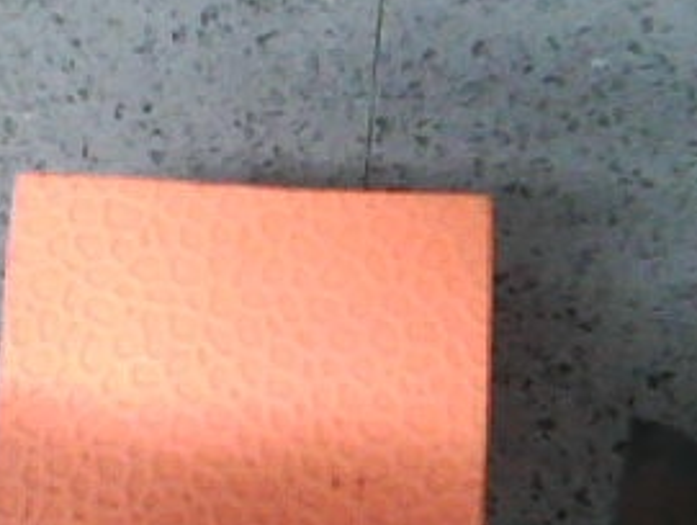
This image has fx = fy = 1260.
extra depth of the spot at [608, 513] over the matte orange cube at [237, 436]:
6.0 cm
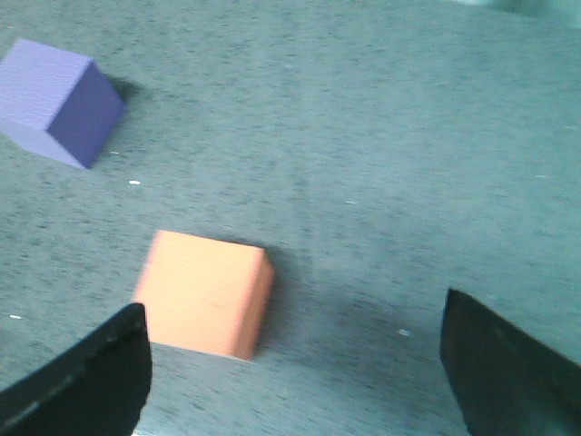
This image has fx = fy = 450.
extra depth of the spot at [552, 54] over the orange cube at [204, 292]:
11.5 cm
